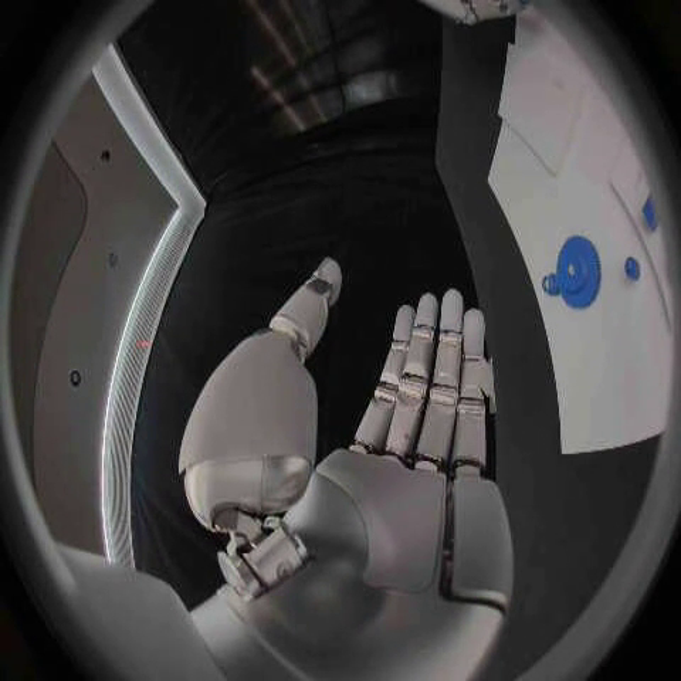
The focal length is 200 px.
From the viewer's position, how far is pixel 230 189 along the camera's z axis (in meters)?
1.225

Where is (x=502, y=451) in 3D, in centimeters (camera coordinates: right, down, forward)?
(28.2, 15.6, 25.3)

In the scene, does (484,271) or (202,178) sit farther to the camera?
(202,178)

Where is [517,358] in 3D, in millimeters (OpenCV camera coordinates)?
(272, 21, 231)

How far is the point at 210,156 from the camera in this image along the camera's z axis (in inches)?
40.09

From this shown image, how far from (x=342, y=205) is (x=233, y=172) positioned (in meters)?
1.062

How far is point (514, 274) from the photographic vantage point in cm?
23.3

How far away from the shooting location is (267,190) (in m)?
1.095

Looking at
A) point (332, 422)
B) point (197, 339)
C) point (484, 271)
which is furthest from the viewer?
point (197, 339)

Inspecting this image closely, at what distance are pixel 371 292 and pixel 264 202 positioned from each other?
0.908 m

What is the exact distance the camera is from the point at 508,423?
24.9 cm

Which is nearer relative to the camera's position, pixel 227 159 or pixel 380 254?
pixel 380 254

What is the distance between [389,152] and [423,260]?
71.0cm

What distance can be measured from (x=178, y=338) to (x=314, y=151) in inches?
49.78

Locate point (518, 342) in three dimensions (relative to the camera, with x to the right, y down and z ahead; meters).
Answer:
(0.274, 0.001, 0.230)

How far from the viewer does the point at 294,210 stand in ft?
3.111

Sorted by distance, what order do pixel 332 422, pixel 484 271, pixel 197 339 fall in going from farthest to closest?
pixel 197 339, pixel 332 422, pixel 484 271

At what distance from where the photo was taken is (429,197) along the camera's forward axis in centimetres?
77.1

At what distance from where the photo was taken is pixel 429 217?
73.7 centimetres

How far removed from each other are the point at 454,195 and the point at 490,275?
0.245m

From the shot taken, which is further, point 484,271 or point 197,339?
point 197,339

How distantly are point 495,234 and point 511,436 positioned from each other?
0.289 metres

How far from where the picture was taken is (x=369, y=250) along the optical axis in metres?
0.751
